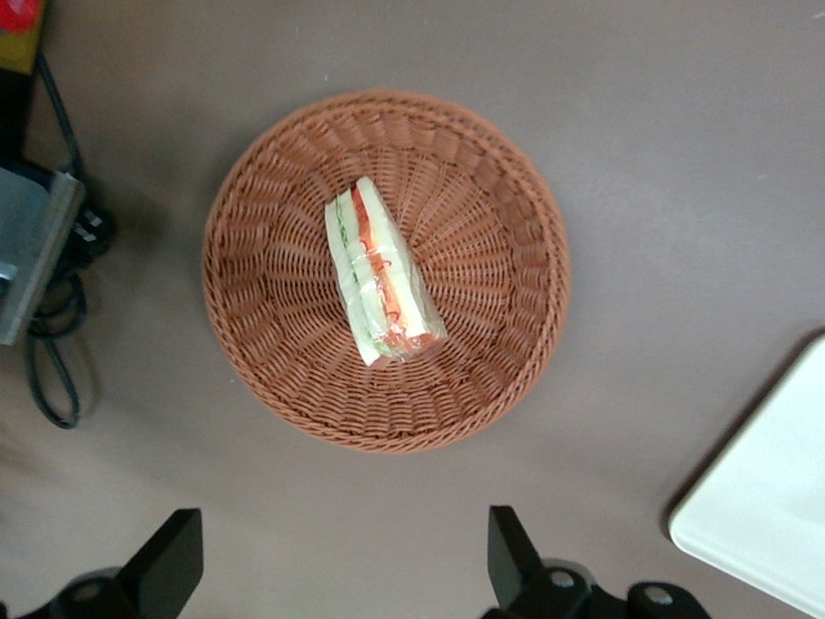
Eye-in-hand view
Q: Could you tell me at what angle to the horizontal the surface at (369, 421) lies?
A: 58°
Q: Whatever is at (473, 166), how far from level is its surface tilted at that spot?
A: 64°
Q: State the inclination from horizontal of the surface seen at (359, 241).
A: 48°
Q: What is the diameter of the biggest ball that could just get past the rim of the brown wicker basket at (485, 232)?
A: 0.27 metres
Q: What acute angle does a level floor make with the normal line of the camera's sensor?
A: 75°
